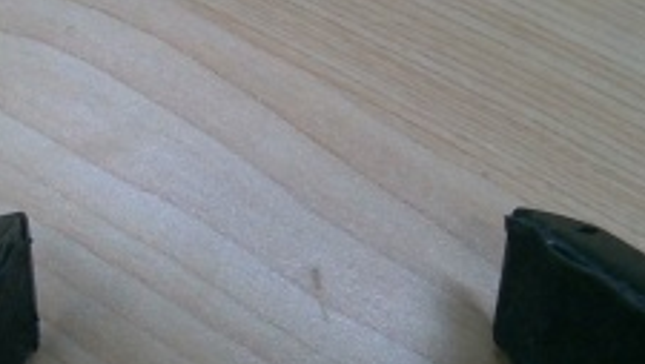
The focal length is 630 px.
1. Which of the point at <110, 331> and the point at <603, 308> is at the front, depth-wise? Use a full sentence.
Weighing the point at <110, 331> against the point at <603, 308> for camera distance, the nearer is the point at <603, 308>.
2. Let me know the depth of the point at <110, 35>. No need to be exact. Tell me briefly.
The point at <110, 35> is at a depth of 13 centimeters.
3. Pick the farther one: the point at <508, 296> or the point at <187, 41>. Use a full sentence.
Comparing the point at <187, 41> and the point at <508, 296>, the more distant object is the point at <187, 41>.
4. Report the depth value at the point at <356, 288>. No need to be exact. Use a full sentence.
In camera coordinates, the point at <356, 288> has a depth of 11 centimeters.
